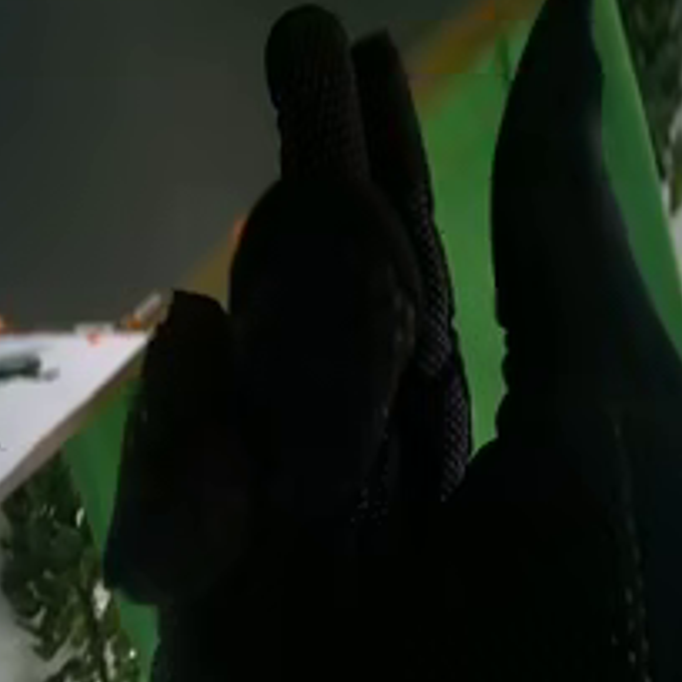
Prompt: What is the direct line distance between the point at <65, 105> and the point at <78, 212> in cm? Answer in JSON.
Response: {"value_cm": 5.5}

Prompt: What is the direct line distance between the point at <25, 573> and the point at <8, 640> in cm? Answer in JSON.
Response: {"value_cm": 23.8}

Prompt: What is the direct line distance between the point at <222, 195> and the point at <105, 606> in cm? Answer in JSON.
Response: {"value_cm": 310.9}

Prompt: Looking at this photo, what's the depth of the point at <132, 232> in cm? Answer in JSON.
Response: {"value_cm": 23.2}

